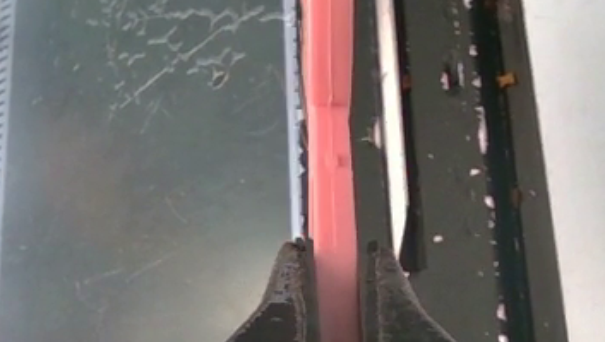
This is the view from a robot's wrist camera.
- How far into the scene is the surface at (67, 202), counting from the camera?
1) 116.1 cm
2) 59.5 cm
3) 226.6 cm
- 2
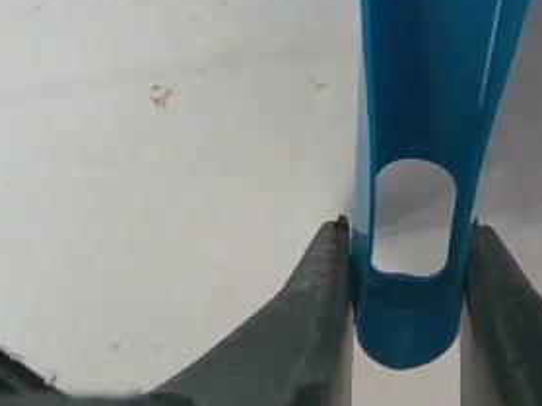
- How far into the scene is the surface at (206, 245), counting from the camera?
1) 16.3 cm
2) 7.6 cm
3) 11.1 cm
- 1
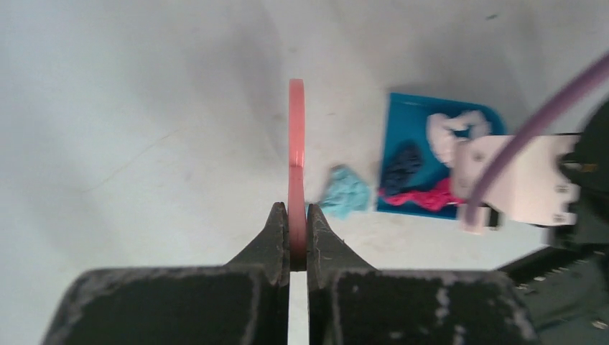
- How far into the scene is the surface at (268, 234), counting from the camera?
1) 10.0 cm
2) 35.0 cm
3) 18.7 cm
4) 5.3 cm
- 1
